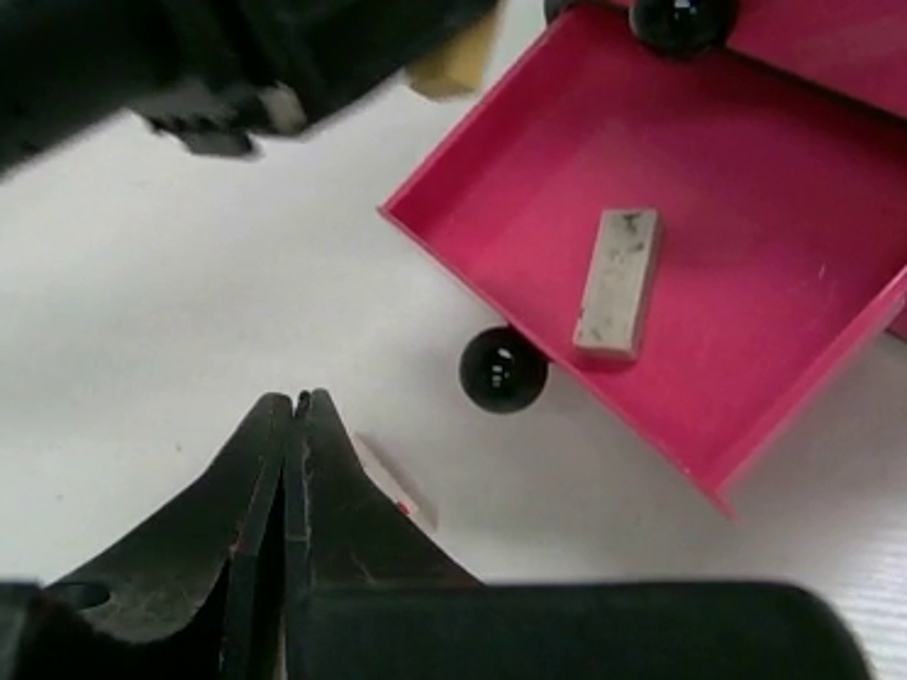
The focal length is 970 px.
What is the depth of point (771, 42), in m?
0.27
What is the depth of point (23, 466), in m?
0.52
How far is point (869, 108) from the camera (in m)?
0.26
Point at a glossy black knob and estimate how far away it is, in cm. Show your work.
Pixel: (686, 1)
Edge pixels: (632, 10), (735, 10)
Apparent size = 735 − 632 = 103 px
True size ≈ 2.8 cm
Distance = focal length × true size / apparent size = 970 × 2.8 / 103 = 26.4 cm
